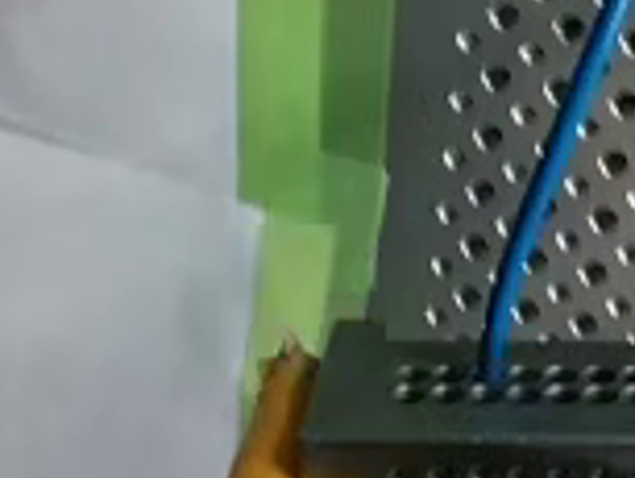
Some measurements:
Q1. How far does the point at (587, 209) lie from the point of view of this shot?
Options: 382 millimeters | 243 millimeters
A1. 382 millimeters

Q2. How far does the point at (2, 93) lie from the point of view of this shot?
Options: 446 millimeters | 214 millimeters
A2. 446 millimeters

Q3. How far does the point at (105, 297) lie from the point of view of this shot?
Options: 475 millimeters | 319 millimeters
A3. 475 millimeters

